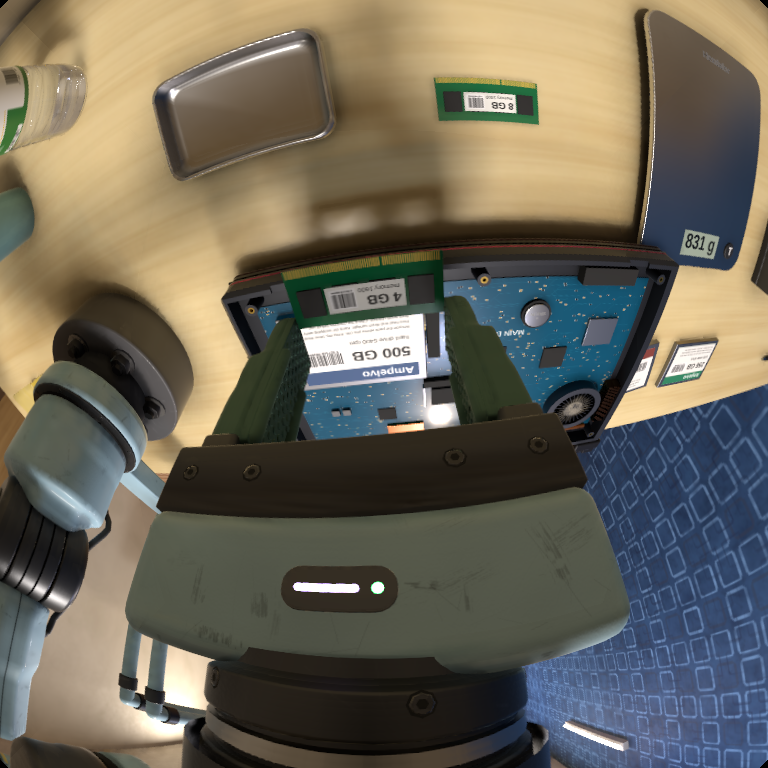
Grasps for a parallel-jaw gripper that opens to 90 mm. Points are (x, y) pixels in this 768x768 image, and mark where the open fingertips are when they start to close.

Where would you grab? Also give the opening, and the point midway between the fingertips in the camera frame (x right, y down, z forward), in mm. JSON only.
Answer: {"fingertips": [[232, 47], [259, 166]], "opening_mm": 90, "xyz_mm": [-86, -171, 133]}

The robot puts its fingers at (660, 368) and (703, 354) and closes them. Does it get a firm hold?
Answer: No

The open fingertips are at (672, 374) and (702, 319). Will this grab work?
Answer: No

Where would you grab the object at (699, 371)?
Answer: [[676, 385], [701, 332]]

